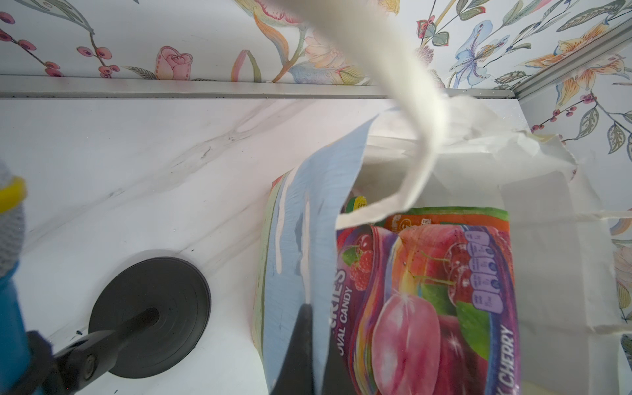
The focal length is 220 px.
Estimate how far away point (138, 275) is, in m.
0.25
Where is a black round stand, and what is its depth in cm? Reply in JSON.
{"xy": [165, 284], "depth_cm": 25.4}
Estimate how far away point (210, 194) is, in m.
0.31
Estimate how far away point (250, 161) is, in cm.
33.6
